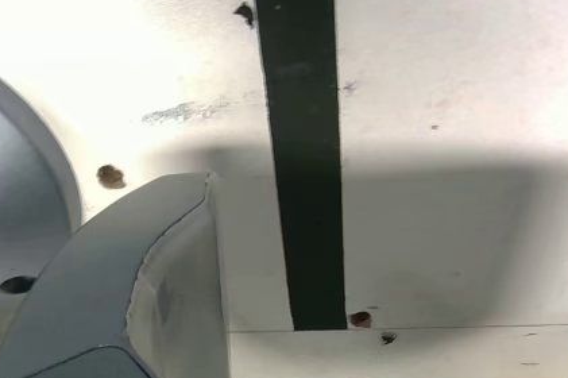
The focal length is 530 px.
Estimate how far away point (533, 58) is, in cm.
13.4
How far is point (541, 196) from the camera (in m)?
0.157
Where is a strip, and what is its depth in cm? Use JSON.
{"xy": [304, 103], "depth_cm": 14.8}
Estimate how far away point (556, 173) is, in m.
0.152
